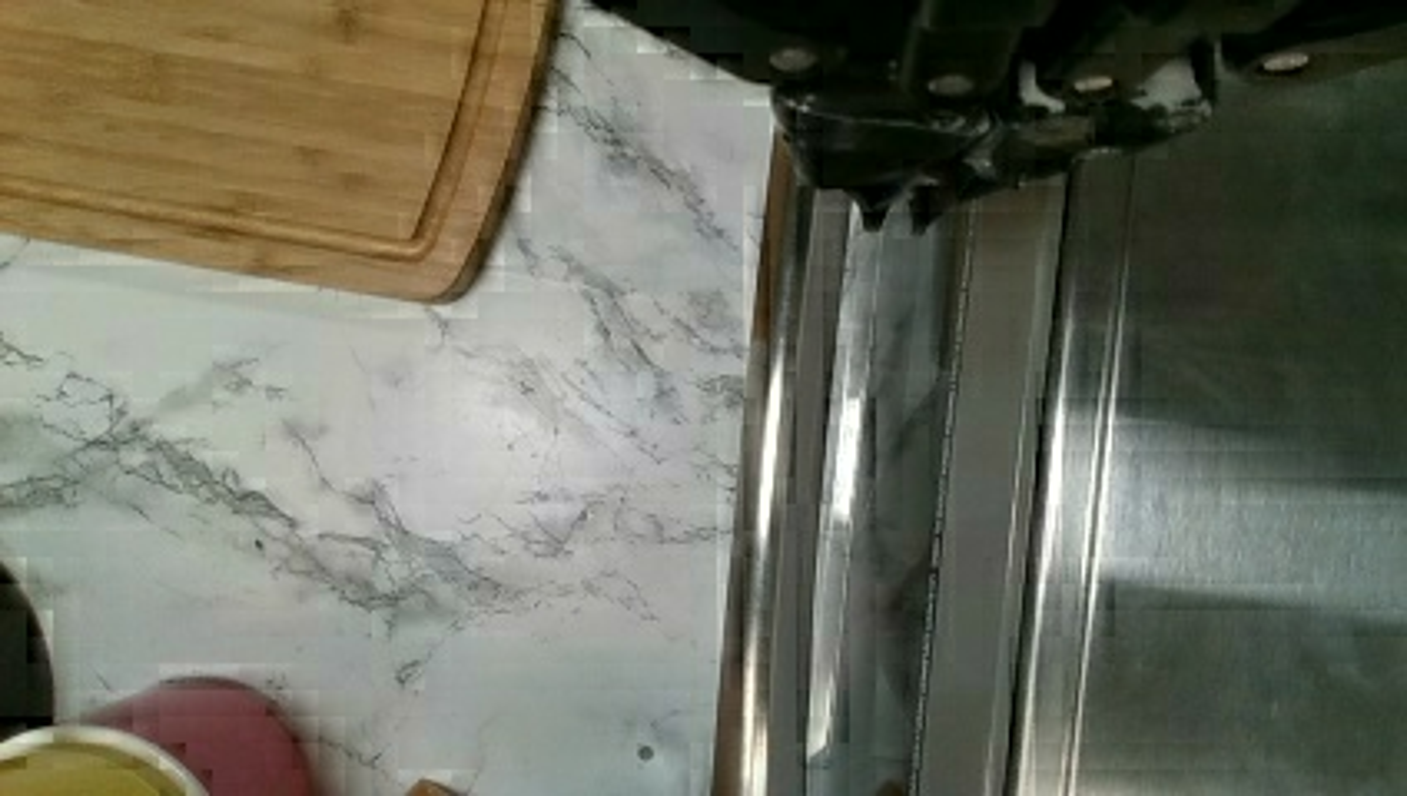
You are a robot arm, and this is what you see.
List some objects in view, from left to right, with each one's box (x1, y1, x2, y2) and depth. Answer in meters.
1. wooden cutting board: [0, 0, 554, 302], 0.417 m
2. red round object: [83, 677, 315, 796], 0.392 m

